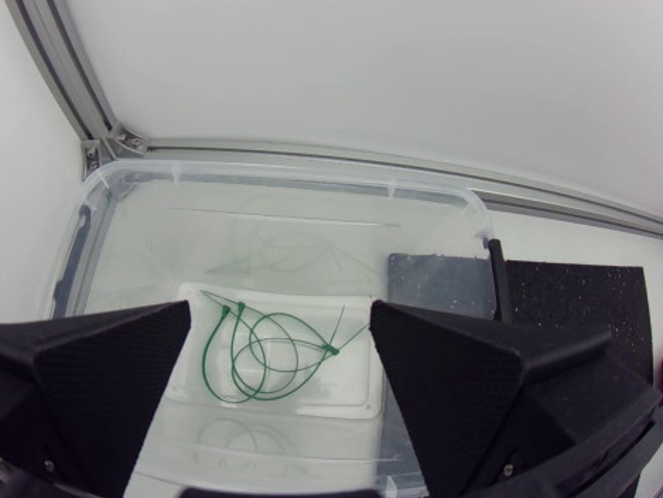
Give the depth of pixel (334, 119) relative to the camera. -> Roughly 34.6 cm
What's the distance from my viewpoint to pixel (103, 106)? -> Roughly 27.6 cm
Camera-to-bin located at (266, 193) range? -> Roughly 20.1 cm
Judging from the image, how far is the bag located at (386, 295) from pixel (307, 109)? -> I can't find the bag in this picture.
